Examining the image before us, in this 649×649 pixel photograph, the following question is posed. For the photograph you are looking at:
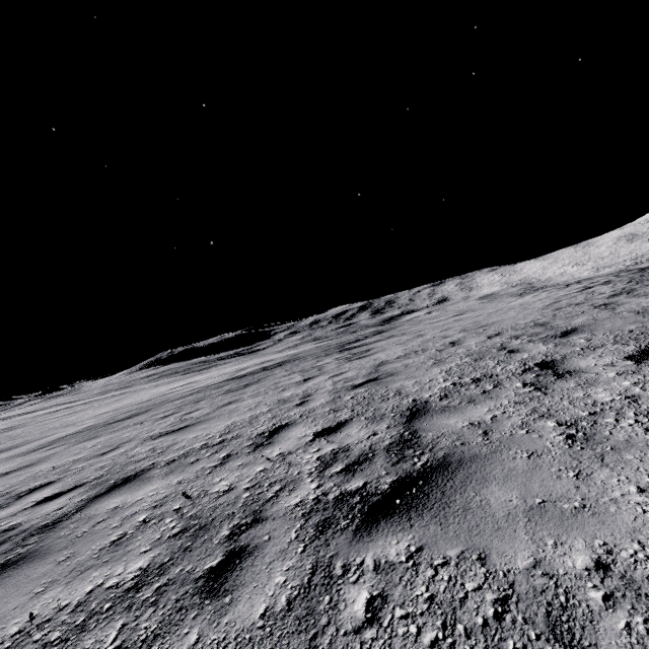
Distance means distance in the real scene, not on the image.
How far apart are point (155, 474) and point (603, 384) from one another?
569 centimetres

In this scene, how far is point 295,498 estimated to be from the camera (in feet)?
9.53

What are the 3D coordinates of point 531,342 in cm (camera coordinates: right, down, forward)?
(409, 35, 641)

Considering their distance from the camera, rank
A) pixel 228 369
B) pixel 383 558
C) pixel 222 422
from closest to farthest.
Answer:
1. pixel 383 558
2. pixel 222 422
3. pixel 228 369

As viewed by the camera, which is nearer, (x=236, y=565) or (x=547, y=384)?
(x=236, y=565)

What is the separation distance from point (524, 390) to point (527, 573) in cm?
279

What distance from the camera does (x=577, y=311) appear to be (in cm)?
859

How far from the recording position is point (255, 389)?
9.84 m

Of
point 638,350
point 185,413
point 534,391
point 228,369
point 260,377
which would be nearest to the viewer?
point 534,391

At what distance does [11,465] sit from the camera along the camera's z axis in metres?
8.03

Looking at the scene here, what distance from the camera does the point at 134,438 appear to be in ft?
23.8

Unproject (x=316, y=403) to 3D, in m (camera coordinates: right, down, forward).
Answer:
(-0.14, 1.47, 6.07)

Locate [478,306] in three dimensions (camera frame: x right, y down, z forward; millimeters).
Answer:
(10941, -1264, 23109)

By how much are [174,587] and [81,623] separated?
1.94 ft

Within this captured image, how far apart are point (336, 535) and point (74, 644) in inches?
66.2

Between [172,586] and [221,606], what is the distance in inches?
19.9

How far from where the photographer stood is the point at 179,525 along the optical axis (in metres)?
2.96

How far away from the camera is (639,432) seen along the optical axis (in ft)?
8.34

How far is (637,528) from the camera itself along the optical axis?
1.74 m

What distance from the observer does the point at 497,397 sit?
4039 millimetres

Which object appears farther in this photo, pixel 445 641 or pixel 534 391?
pixel 534 391

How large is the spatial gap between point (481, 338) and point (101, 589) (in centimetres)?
842

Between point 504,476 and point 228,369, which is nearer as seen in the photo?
point 504,476
